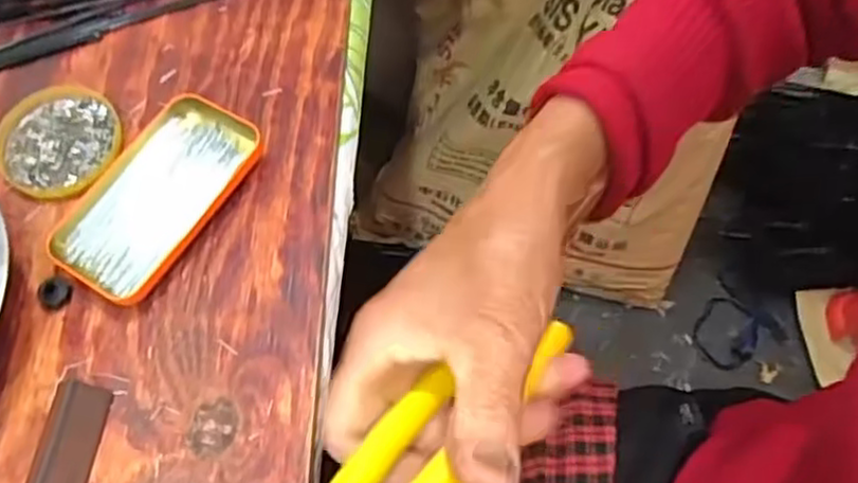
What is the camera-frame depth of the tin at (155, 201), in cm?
48.4
